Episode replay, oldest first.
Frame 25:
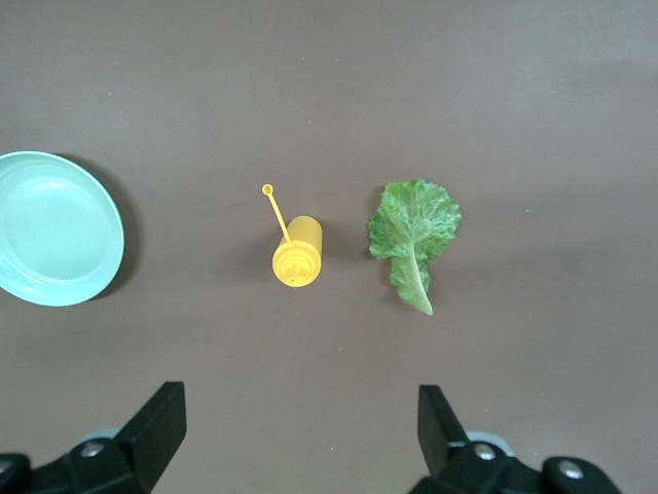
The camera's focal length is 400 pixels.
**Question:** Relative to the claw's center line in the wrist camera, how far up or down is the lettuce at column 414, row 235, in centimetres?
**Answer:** 3.6 cm up.

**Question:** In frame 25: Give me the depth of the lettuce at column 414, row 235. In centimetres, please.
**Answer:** 50.4 cm.

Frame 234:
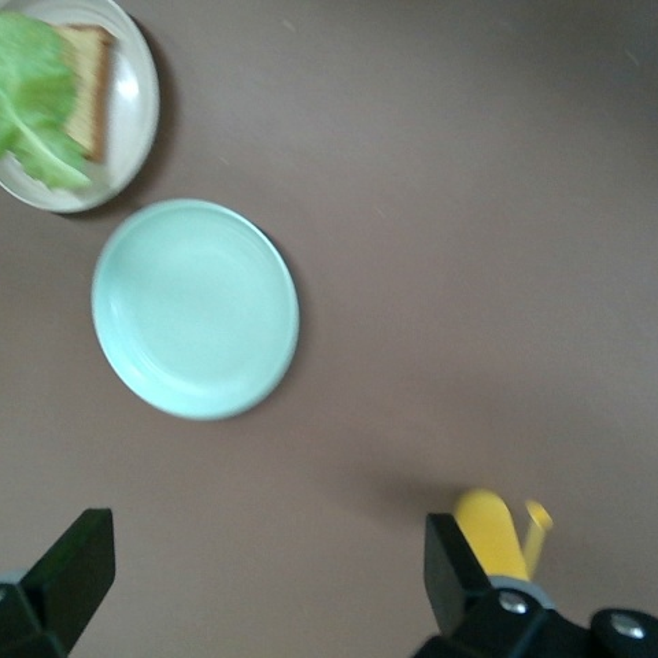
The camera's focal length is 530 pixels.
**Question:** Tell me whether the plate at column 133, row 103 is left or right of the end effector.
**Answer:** Left.

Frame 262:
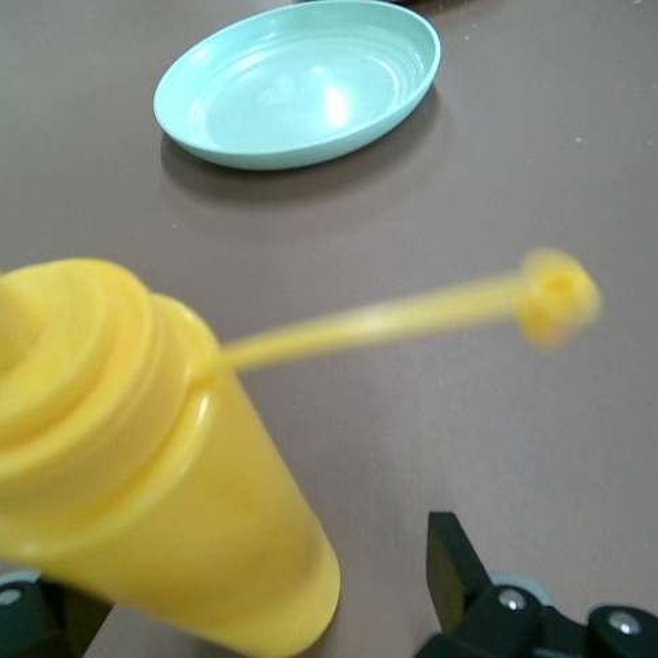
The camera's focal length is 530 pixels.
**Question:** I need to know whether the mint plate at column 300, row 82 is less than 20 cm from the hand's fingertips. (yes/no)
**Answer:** No.

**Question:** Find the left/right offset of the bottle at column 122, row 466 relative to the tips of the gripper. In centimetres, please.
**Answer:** 1.5 cm to the left.

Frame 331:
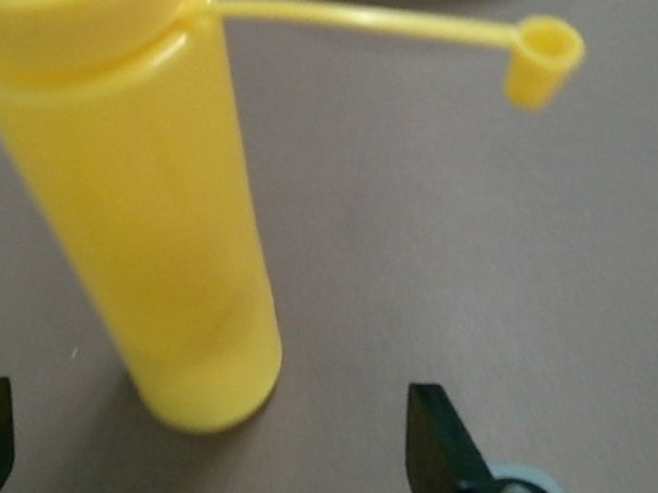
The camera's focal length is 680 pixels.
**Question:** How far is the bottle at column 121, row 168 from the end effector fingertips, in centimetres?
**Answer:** 7.9 cm.

